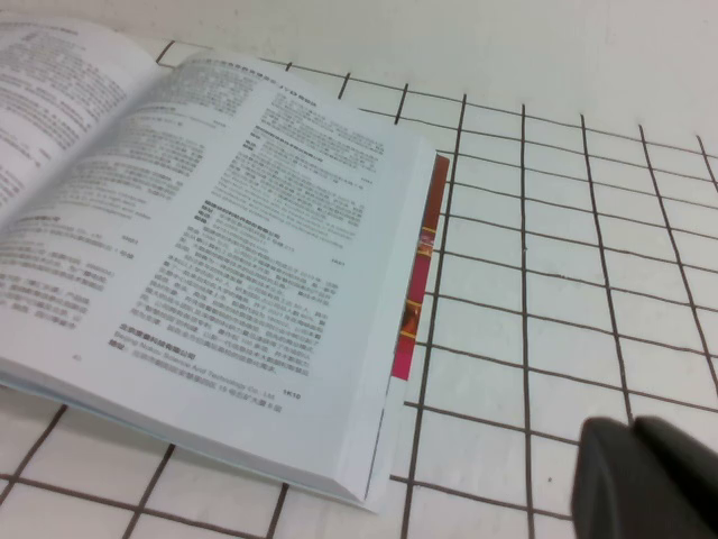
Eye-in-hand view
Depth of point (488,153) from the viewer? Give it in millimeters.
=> 496 mm
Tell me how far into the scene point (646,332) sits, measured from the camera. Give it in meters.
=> 0.372 m
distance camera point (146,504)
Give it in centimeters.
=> 25.8 cm
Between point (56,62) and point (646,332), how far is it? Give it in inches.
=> 16.8 in
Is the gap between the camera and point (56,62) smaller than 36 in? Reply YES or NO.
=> YES
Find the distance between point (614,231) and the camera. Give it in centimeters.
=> 44.1 cm
